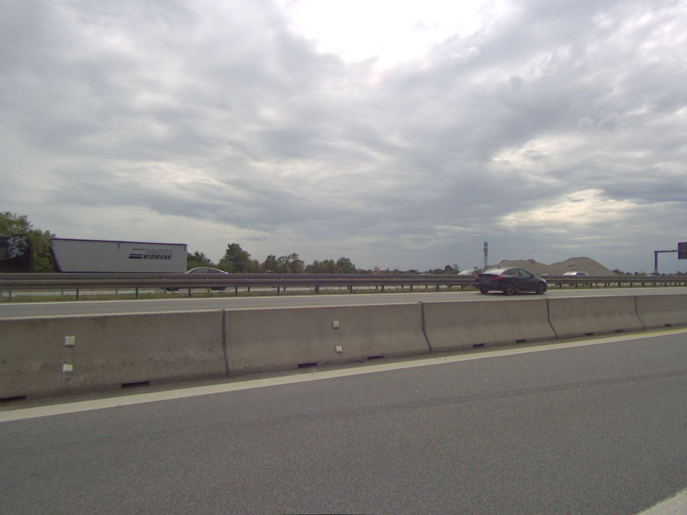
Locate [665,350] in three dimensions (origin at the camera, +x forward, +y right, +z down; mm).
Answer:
(7728, 5703, 1592)

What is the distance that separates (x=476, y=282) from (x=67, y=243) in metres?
28.8

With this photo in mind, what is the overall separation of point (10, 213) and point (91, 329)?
6835 centimetres

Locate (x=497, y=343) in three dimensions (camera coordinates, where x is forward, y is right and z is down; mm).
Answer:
(7985, 2867, 1551)

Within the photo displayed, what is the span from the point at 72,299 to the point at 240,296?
5.60 meters

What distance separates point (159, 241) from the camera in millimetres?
33477

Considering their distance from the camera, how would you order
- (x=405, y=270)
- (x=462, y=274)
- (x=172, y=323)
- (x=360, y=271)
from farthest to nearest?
(x=405, y=270) → (x=360, y=271) → (x=462, y=274) → (x=172, y=323)

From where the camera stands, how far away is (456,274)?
69.3 ft

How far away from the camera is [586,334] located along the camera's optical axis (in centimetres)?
922

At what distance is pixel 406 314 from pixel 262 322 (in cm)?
256

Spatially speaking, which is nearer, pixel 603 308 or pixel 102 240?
pixel 603 308

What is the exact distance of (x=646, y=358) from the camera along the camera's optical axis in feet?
23.2

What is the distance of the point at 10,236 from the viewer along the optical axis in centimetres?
5611

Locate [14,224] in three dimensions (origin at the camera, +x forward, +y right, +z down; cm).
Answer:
(5726, -4600, -439)

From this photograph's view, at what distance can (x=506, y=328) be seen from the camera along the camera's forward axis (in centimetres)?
848

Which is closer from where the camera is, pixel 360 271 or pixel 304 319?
pixel 304 319

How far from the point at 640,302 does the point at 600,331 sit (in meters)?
2.53

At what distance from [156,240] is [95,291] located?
16.5m

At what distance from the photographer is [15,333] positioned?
4391 millimetres

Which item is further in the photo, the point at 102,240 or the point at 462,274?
the point at 102,240

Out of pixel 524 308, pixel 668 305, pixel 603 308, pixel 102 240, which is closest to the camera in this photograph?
pixel 524 308

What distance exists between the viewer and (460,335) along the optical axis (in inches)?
304

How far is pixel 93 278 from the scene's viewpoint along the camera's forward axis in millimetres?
15140
